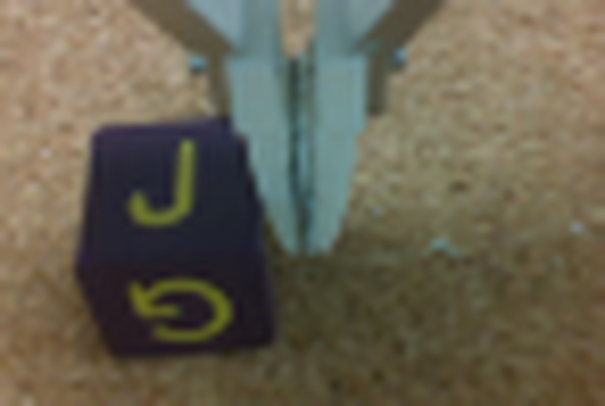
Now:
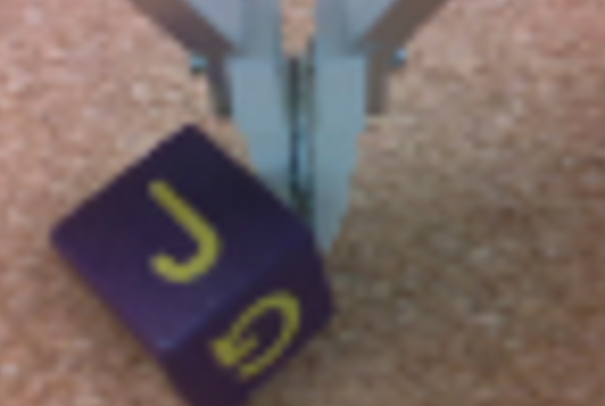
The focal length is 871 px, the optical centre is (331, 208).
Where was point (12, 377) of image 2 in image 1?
out of view
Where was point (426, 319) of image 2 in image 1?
[54, 303]
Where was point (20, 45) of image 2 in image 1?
out of view
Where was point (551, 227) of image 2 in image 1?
hidden
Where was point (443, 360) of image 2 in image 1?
[56, 341]
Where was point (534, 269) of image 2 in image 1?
hidden
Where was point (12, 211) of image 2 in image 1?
out of view
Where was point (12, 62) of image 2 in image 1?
out of view
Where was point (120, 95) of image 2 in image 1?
out of view
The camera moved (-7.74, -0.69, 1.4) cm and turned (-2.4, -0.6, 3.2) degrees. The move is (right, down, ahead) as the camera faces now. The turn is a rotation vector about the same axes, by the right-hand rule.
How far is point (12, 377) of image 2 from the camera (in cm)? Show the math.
In image 1: out of view, so can't triangulate
Depth ~ 17.6 cm
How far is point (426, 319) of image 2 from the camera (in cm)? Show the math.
In image 1: (54, 303)
Lens distortion: small
Without the rotation = (54, 303) rotated by (2.4, 0.6, -3.2) degrees = (70, 281)
Shift in x = 70 - 426 = -356 px
Pixels from centre = 70 - 331 = -261 px
Depth = (focal length * move right - pixels from centre * move ahead) / shift = (871 * (-7.74) - (-261) * 1.4) / (-356) = (-6741.54 - (-365.4)) / (-356) = -6376.14 / (-356) = 17.9 cm
